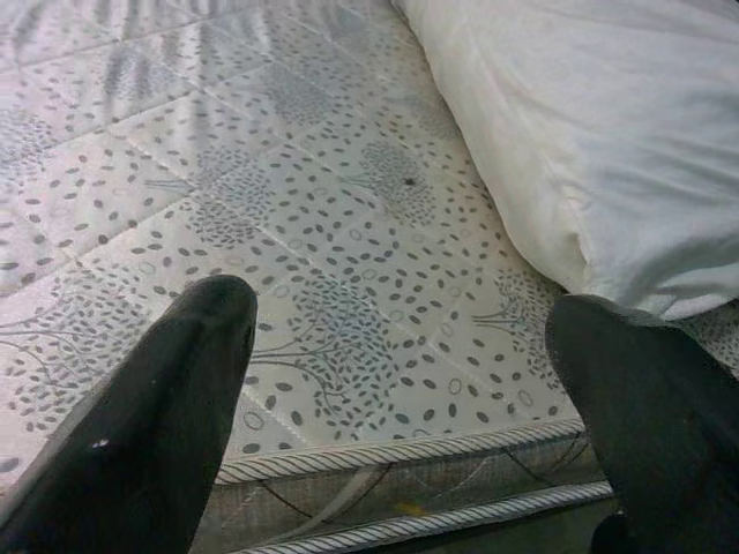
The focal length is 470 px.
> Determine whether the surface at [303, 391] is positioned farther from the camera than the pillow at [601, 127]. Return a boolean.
False
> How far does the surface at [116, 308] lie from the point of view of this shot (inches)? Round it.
Around 11 in
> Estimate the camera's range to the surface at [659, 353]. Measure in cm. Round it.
Around 7 cm
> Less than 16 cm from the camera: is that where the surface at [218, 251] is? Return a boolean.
False
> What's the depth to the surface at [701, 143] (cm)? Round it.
Around 28 cm
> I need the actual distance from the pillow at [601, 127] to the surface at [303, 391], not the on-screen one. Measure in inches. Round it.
Around 10 in
